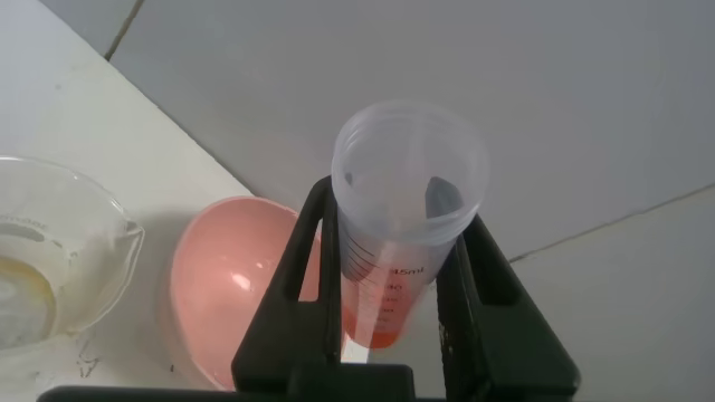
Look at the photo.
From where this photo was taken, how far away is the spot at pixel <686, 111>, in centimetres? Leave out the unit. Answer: 26.1
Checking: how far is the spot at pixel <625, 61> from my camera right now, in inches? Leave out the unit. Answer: 9.8
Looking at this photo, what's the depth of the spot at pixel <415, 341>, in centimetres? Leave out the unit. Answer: 49.6
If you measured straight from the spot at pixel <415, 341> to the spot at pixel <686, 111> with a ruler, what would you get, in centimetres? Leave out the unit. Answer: 38.1
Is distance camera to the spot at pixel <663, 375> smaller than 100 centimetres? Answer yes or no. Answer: yes
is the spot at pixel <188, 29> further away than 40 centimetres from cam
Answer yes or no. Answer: no
